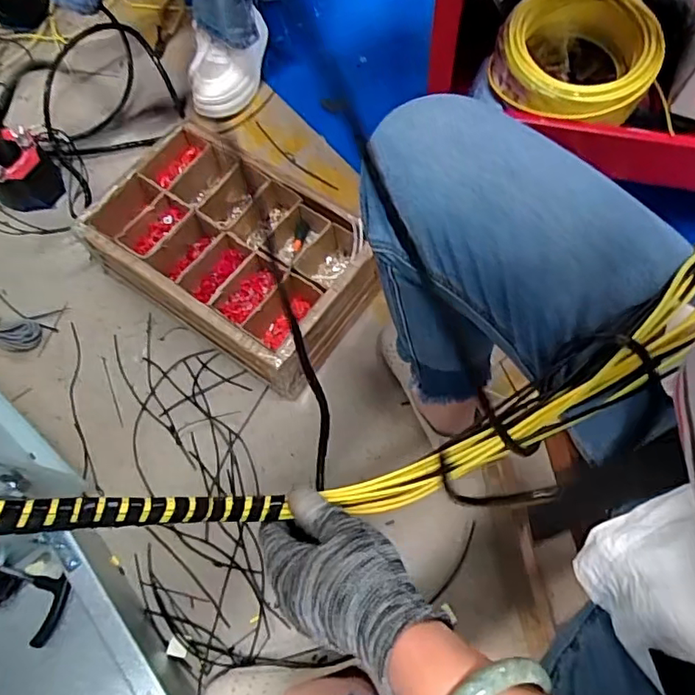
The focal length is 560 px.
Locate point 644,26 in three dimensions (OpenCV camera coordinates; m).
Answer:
(0.385, -0.415, 0.719)

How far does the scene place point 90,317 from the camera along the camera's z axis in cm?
86.6

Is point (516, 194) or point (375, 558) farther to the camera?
point (516, 194)

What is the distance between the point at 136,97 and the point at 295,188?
0.39m

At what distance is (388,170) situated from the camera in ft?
1.39

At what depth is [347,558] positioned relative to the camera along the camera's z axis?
327 mm

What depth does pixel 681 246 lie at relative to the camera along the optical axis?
42.1cm

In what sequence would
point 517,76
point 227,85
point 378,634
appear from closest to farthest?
point 378,634 < point 517,76 < point 227,85

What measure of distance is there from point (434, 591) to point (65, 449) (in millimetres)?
542

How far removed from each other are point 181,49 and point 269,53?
16.4 cm

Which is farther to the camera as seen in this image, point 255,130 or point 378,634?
point 255,130

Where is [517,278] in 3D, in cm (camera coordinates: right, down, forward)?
(12.6, -5.1, 41.3)

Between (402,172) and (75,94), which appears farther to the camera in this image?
(75,94)

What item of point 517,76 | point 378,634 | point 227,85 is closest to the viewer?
point 378,634

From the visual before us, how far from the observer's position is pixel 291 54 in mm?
1042

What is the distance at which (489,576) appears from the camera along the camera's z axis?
699 millimetres

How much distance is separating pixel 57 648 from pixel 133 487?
0.20m

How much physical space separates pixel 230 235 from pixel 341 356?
23.8 cm

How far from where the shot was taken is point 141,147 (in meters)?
0.97

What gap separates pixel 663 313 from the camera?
0.38 m

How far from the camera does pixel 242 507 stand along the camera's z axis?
14.51 inches

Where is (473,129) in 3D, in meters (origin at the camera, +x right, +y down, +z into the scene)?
(0.094, -0.162, 0.411)

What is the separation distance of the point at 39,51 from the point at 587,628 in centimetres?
128.0
